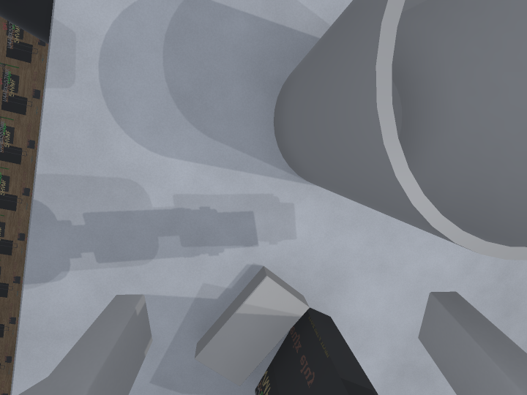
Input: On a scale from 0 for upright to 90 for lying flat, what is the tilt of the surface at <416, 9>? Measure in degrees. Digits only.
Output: 0
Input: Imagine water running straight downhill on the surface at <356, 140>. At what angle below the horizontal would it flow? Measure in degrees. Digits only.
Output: 90
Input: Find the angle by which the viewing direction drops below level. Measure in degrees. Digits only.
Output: 77
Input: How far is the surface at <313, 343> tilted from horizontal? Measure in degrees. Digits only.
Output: 90
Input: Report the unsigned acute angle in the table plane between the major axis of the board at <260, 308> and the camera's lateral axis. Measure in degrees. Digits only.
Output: 49
